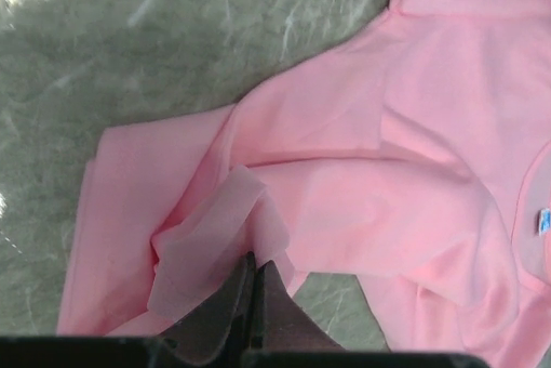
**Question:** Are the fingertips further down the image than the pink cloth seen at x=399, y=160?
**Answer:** yes

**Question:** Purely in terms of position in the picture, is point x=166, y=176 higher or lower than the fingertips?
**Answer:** higher

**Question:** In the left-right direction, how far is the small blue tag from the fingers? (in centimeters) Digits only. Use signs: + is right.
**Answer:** 27.0

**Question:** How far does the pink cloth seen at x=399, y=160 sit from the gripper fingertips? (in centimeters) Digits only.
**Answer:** 16.3

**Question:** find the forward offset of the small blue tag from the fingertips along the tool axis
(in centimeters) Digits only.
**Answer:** 18.8

